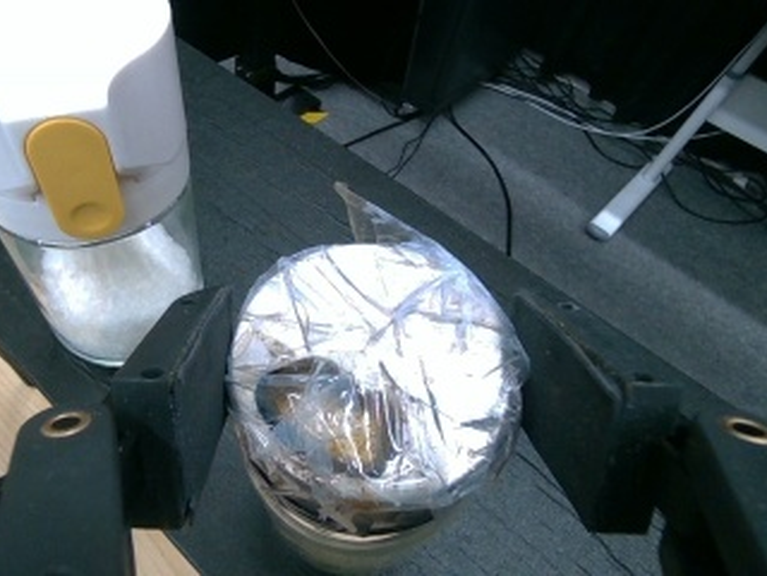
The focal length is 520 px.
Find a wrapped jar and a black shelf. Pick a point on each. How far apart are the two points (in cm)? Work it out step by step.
Wrapped jar: at (370, 385), depth ≈ 7.9 cm
Black shelf: at (298, 181), depth ≈ 28.0 cm
Offset in the image plane ≈ 7.6 cm
Depth offset = 28.0 − 7.9 = 20.1 cm
Total distance = √(offset in the image plane² + depth offset²) = √(7.6² + 20.1²) = 21.5 cm
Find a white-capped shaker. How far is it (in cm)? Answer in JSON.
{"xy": [63, 169], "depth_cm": 10.7}
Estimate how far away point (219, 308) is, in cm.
9.1
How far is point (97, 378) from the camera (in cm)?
20.3
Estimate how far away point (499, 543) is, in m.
0.184
